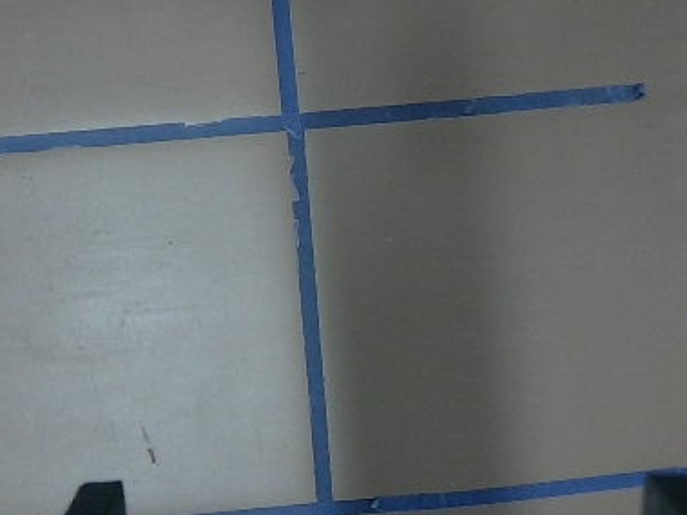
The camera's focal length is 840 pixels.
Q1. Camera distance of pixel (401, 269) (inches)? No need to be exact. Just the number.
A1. 20

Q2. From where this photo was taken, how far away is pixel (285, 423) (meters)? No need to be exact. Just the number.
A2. 0.51

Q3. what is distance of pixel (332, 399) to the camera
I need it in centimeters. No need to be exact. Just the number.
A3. 51

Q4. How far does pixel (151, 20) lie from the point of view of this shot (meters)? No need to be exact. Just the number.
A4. 0.46

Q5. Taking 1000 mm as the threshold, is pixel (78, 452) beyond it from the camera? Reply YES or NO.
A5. NO.

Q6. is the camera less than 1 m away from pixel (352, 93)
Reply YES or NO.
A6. YES.

